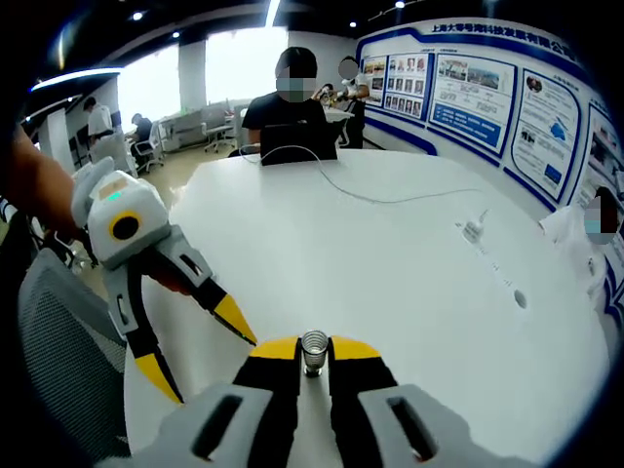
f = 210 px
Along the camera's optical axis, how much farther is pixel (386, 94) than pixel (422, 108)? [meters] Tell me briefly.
By about 0.63 m.
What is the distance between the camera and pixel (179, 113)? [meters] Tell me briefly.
Approximately 3.01 m.
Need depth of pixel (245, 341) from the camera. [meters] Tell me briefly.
About 0.19 m.
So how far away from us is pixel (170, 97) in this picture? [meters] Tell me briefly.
2.69 m, roughly.
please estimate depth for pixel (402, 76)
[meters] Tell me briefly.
I'd estimate 2.23 m.
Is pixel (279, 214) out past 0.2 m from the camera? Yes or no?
Yes
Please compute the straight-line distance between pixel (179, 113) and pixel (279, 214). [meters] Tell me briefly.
I'd say 4.66 m.
